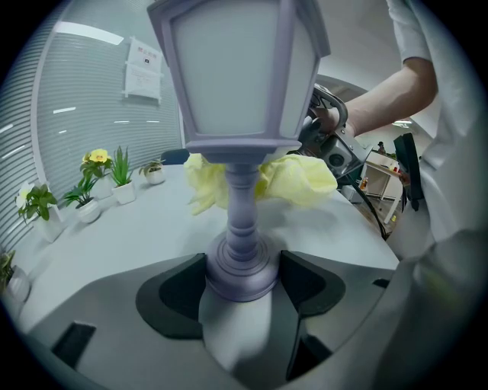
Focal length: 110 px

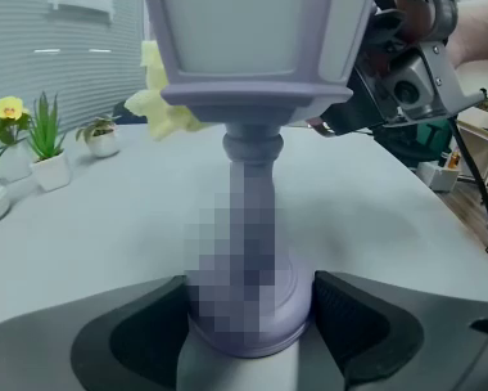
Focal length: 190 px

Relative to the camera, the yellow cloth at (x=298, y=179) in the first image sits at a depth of 7 centimetres.
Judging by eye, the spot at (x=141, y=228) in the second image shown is 17 centimetres from the camera.
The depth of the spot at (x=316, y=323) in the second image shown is 10 centimetres.
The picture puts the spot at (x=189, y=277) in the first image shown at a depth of 6 centimetres.
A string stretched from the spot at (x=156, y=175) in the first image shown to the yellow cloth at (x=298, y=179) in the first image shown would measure 38 centimetres.
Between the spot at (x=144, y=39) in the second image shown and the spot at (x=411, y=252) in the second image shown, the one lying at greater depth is the spot at (x=144, y=39) in the second image shown.
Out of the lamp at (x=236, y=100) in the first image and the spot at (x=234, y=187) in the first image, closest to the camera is the lamp at (x=236, y=100) in the first image.
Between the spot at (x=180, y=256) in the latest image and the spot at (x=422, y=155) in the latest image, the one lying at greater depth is the spot at (x=422, y=155) in the latest image.
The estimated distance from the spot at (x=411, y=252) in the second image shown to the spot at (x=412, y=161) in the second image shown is 174 centimetres.
